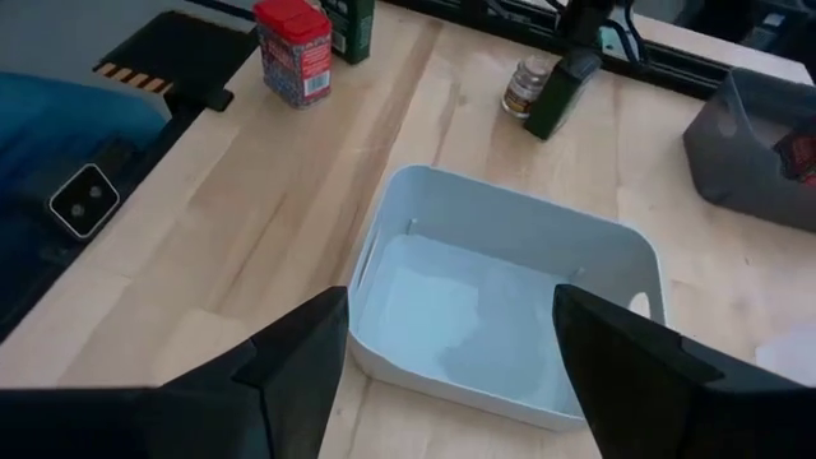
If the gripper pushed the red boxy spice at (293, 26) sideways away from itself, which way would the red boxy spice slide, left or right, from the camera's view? Left
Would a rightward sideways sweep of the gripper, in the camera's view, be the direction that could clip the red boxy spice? No
